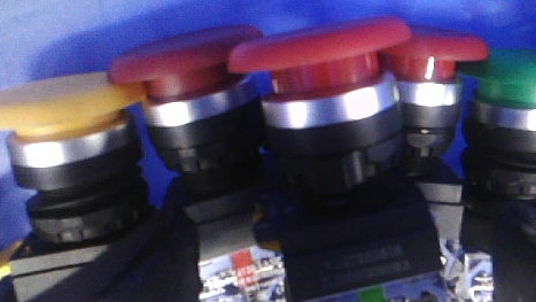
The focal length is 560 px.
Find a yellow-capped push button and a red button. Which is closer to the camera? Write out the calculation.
Yellow-capped push button: pixel (63, 107), depth ~ 12.5 cm
Red button: pixel (316, 59), depth ~ 10.5 cm
Compare the depths: 10.5 < 12.5
Answer: red button
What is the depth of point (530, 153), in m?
0.151
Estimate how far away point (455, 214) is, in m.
0.149
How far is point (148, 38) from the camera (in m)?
0.157
